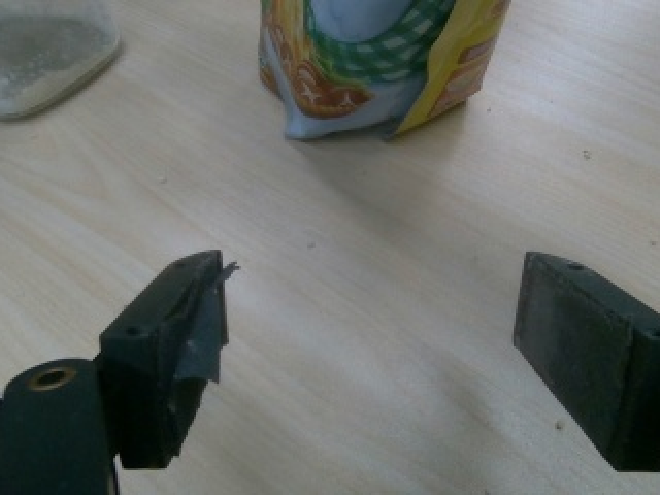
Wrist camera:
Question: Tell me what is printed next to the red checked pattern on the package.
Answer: The checked pattern on the package is actually green and white, not red, and it has a pale blue area next to it.

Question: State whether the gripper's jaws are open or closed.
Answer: The gripper's jaws are open, with a wide gap between them.

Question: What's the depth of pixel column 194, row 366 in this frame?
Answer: 75 mm

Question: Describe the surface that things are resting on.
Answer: It is a pale, light-coloured surface with a wood-grain pattern.

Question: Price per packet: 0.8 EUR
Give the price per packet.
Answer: 0.8 EUR

